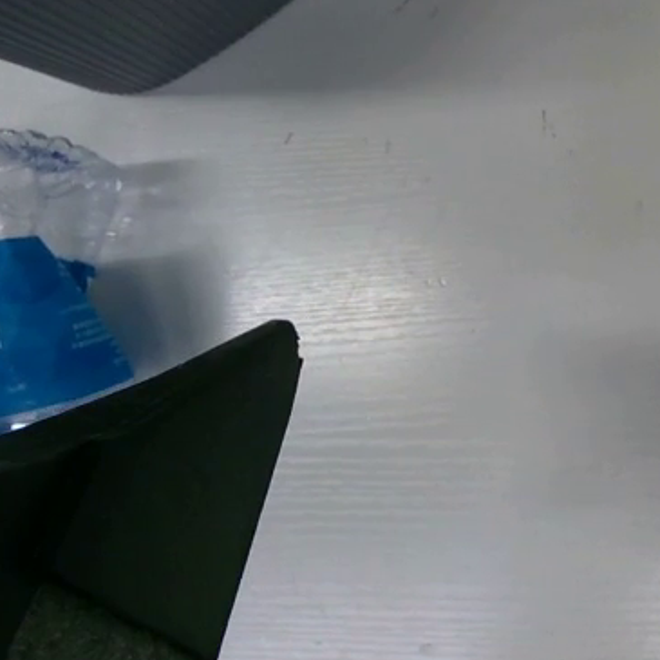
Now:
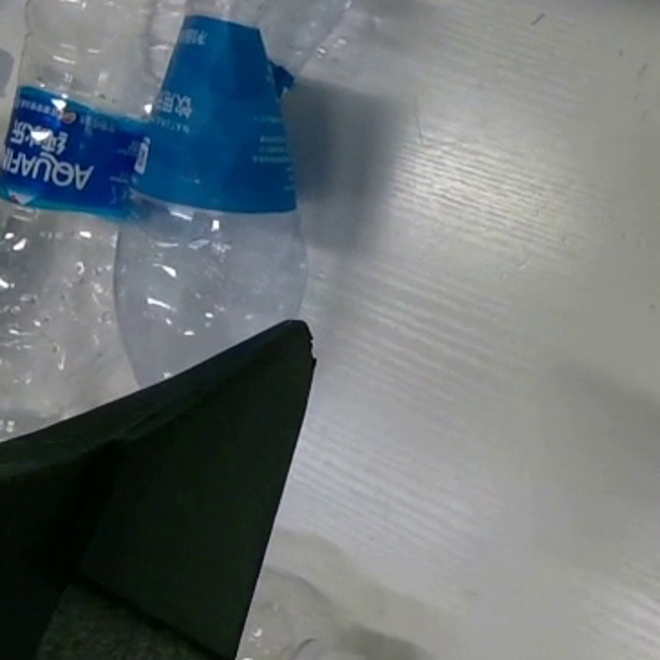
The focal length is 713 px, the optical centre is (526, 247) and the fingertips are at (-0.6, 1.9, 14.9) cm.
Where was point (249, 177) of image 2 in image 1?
[75, 363]
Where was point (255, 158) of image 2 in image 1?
[75, 345]
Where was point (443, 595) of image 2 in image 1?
out of view
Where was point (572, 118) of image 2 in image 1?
[347, 206]
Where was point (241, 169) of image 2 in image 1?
[64, 359]
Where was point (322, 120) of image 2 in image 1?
[135, 292]
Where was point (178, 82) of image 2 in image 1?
out of view
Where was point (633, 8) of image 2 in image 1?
[361, 101]
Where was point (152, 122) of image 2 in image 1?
out of view
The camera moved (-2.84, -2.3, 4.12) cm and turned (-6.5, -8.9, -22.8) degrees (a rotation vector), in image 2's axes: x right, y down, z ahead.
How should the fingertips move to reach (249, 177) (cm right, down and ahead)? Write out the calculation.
In image 1: (75, 363)
Lens distortion: small
Corrected for the turn = (75, 363) rotated by (6.5, 8.9, 22.8) degrees = (221, 129)
Disparity in y = 129 - 177 = -48 px
Pixels from centre = 129 - 247 = -118 px
Depth = (focal length * move down - pixels from centre * move ahead) / disparity = (713 * (-2.3) - (-118) * 4.12) / (-48) = (-1639.9 - (-486.16)) / (-48) = -1153.74 / (-48) = 24.0 cm
Right of the camera = (x - centre x) * depth / focal length = (249 - 526) * 24.0 / 713 = -9.3 cm
Down from the camera = (y - centre y) * depth / focal length = (177 - 247) * 24.0 / 713 = -2.4 cm
From the fingertips = (right, down, depth) - fingertips = (-9.3, -2.4, 24.0) - (-0.6, 1.9, 14.9) = (-8.7, -4.3, 9.1) cm
Between the fingers? no
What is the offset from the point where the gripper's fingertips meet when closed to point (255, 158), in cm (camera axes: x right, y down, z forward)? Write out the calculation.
In image 1: (75, 345)
Lens distortion: small
Corrected for the turn = (75, 345) rotated by (6.5, 8.9, 22.8) degrees = (226, 114)
Disparity in y = 114 - 158 = -44 px
Pixels from centre = 114 - 247 = -133 px
Depth = (focal length * move down - pixels from centre * move ahead) / disparity = (713 * (-2.3) - (-133) * 4.12) / (-44) = (-1639.9 - (-547.96)) / (-44) = -1091.94 / (-44) = 24.8 cm
Right of the camera = (x - centre x) * depth / focal length = (255 - 526) * 24.8 / 713 = -9.4 cm
Down from the camera = (y - centre y) * depth / focal length = (158 - 247) * 24.8 / 713 = -3.1 cm
From the fingertips = (right, down, depth) - fingertips = (-9.4, -3.1, 24.8) - (-0.6, 1.9, 14.9) = (-8.8, -5.0, 9.9) cm
Between the fingers? no
